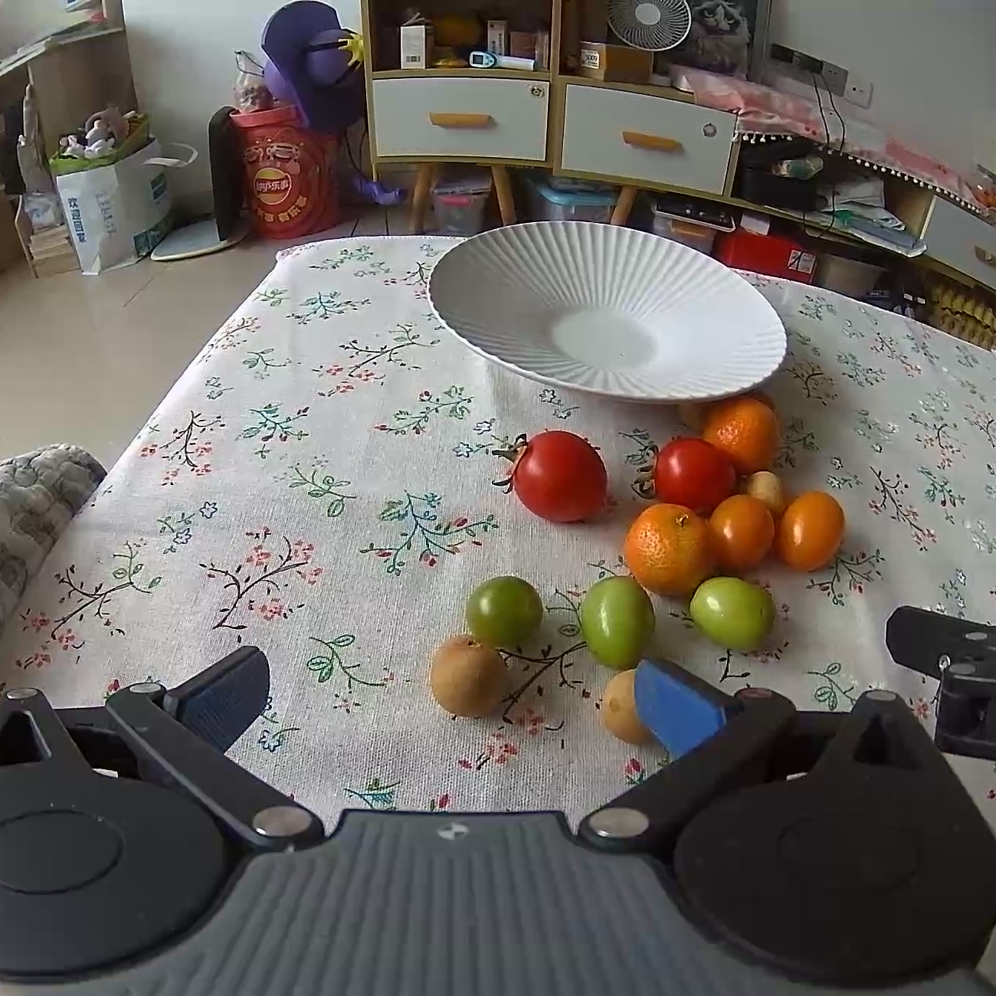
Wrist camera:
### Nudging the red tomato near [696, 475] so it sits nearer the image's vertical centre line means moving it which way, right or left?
left

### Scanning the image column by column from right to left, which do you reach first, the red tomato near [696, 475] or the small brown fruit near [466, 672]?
the red tomato

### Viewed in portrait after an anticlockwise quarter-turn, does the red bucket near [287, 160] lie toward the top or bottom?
bottom

